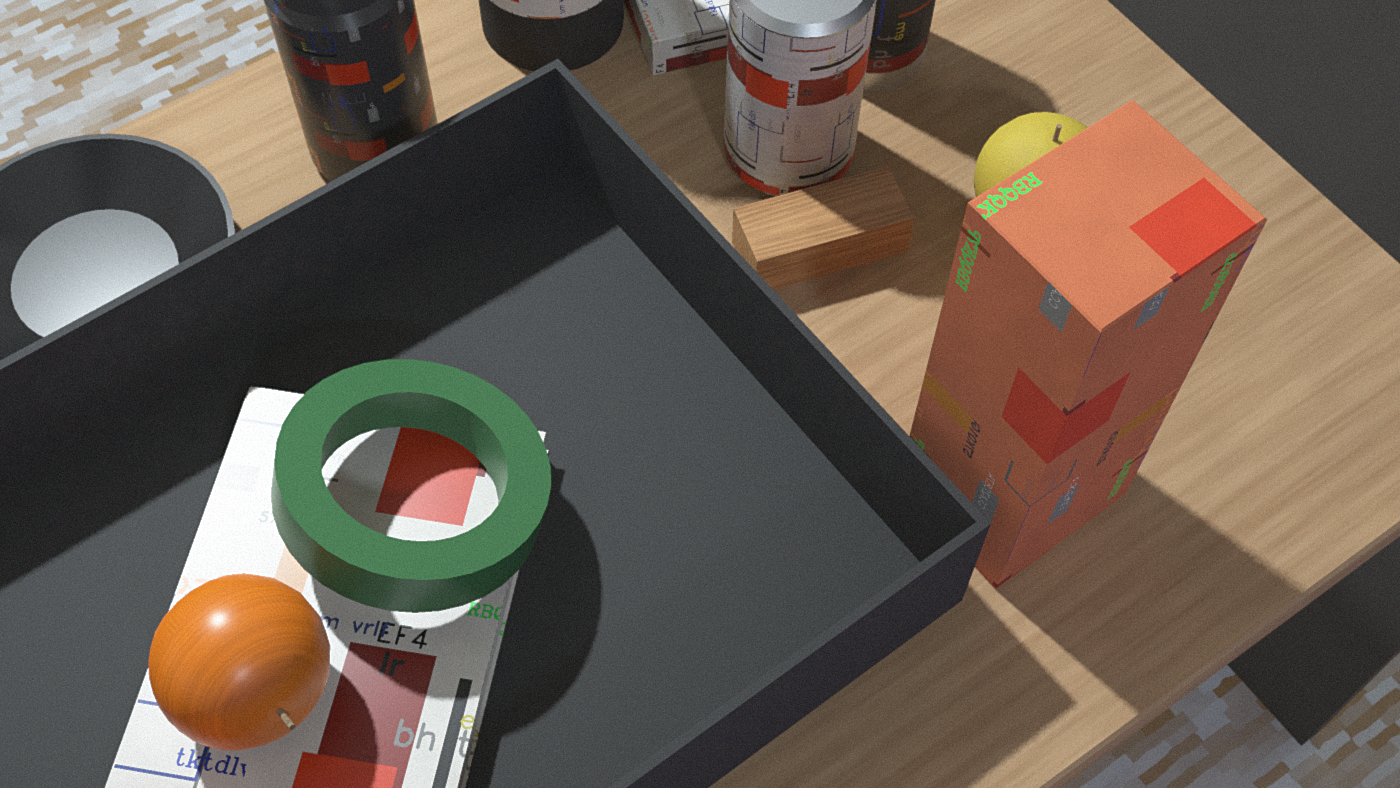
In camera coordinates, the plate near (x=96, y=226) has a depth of 80 cm.
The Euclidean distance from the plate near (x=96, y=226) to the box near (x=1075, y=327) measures 49 cm.
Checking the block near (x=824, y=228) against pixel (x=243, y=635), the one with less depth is pixel (x=243, y=635).
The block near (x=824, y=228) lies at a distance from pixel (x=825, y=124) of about 5 cm.
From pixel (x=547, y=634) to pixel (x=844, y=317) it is 21 cm.
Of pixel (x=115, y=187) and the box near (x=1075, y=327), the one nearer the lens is the box near (x=1075, y=327).
